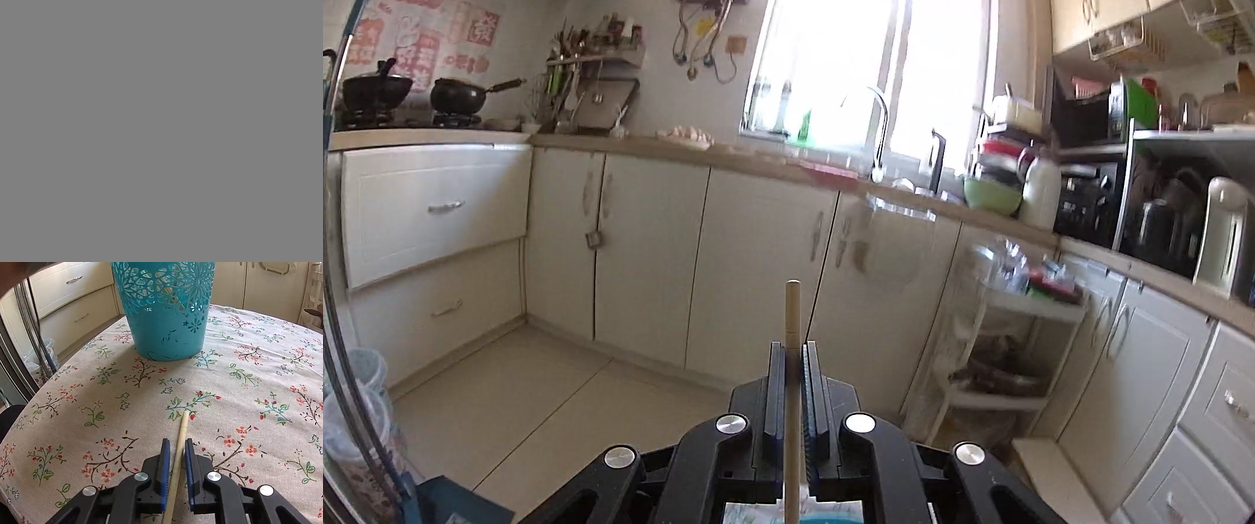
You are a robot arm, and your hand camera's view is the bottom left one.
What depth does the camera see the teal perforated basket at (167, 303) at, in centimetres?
15.2 centimetres from the camera.
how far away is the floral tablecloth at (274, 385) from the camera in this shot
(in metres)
Around 0.160 metres.
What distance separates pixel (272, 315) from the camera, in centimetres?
The depth is 78.7 centimetres.
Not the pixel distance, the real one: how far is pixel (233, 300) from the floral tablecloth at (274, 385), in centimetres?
About 98.4 centimetres apart.
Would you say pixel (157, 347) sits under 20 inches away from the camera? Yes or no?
Yes.
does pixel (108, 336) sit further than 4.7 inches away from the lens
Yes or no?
Yes.
